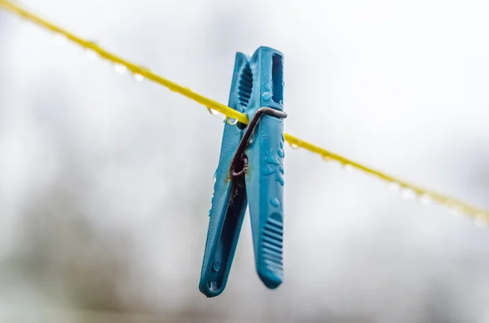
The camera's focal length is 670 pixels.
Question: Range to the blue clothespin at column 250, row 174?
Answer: 18.9 centimeters

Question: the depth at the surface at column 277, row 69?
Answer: 20.4 centimeters

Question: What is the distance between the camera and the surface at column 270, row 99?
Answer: 19.7 centimeters

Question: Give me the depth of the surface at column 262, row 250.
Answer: 17.3 centimeters

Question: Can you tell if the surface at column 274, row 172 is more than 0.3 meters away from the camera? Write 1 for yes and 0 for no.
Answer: 0

